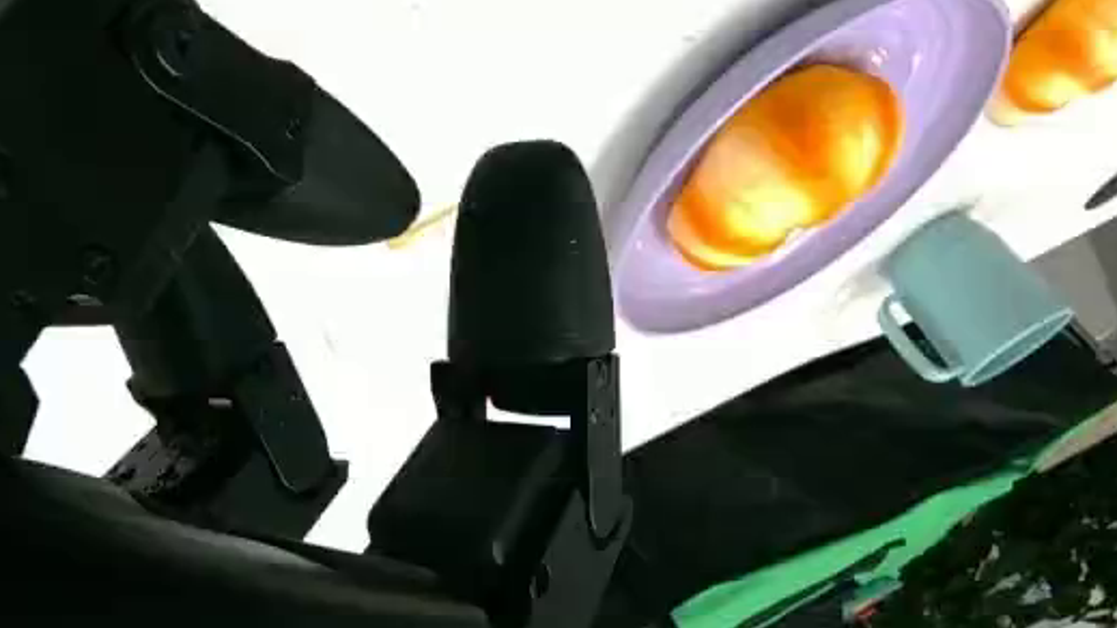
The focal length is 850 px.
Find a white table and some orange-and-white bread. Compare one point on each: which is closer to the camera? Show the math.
White table: at (532, 20), depth ≈ 24.8 cm
Orange-and-white bread: at (784, 164), depth ≈ 31.7 cm
Comparison: 24.8 < 31.7
Closer: white table
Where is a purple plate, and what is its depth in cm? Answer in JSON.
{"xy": [939, 41], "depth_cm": 34.9}
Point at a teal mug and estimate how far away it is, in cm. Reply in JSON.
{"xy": [976, 310], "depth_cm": 52.9}
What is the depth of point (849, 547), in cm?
101.0
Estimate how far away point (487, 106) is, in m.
0.269
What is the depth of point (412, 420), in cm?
42.6
